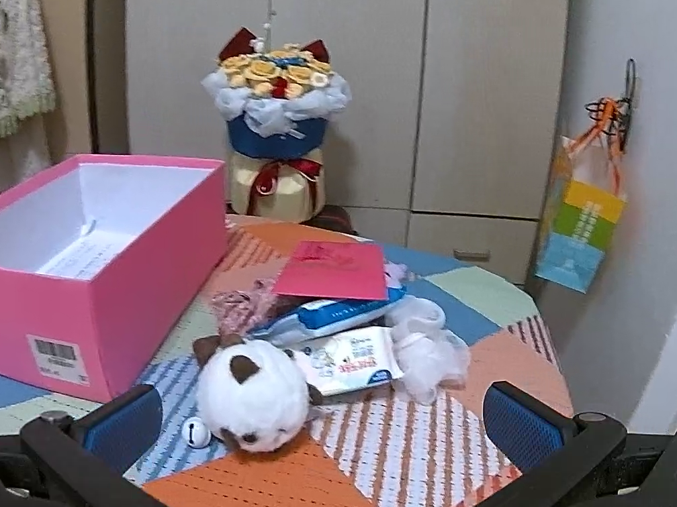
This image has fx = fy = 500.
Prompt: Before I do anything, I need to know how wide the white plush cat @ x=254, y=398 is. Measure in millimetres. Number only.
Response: 73

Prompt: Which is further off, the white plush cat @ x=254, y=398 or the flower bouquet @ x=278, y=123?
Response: flower bouquet

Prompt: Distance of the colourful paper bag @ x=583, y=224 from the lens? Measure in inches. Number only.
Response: 29.7

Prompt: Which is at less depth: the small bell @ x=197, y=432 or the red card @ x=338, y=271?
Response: small bell

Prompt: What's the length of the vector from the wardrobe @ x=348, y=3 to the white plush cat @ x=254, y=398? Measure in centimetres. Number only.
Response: 98.3

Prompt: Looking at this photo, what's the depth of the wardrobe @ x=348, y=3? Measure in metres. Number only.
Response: 0.997

